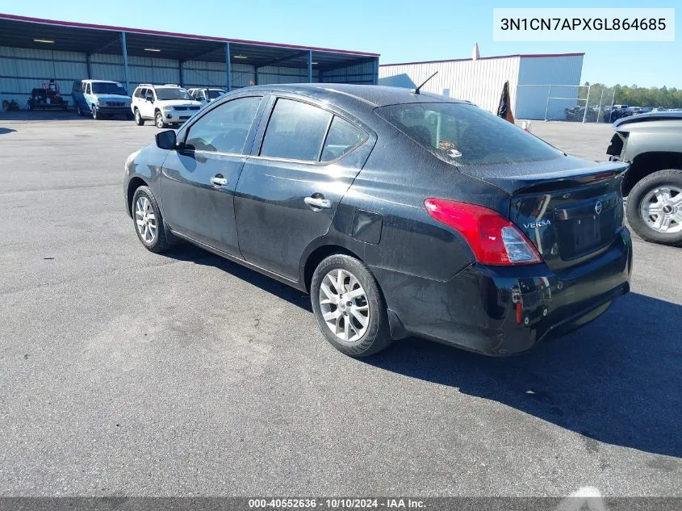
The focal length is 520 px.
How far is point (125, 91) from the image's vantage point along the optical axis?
33031 mm

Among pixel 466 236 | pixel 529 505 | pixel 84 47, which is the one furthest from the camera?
pixel 84 47

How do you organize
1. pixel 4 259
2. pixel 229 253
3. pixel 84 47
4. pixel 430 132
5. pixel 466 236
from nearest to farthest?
pixel 466 236
pixel 430 132
pixel 229 253
pixel 4 259
pixel 84 47

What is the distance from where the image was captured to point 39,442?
2.52 metres

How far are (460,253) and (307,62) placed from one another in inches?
1829

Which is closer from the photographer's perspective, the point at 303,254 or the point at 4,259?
the point at 303,254

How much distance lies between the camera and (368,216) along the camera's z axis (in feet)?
10.0

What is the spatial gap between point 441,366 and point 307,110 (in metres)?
1.97

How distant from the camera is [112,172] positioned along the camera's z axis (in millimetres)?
11047

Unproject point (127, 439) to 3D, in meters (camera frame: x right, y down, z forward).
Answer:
(-1.05, 0.91, 2.56)

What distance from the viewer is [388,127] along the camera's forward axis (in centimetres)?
321

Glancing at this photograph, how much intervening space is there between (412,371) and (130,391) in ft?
5.52

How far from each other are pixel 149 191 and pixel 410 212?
3.29 meters

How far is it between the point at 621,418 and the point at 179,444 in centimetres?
231

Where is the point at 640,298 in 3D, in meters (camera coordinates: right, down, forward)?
(2.59, 0.37, 4.50)

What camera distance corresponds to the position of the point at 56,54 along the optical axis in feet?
133

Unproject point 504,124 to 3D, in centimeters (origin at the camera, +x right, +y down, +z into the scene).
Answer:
(120, -96, 382)

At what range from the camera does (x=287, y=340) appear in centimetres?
363

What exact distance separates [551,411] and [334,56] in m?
45.0

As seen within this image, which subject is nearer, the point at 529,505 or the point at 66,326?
the point at 529,505

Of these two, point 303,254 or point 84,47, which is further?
point 84,47

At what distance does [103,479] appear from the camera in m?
2.29

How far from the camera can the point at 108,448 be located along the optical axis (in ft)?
8.19
